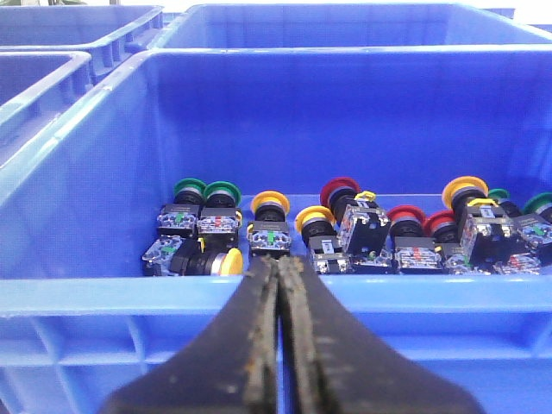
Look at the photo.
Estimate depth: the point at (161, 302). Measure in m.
Estimated at 0.134 meters.

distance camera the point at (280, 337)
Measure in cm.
It's about 10.9 centimeters away.

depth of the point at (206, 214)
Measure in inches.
15.3 inches, roughly.

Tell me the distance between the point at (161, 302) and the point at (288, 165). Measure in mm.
The distance is about 325 millimeters.

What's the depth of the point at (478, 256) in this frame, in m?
I'd estimate 0.338 meters.

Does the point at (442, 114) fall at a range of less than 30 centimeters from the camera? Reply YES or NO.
NO

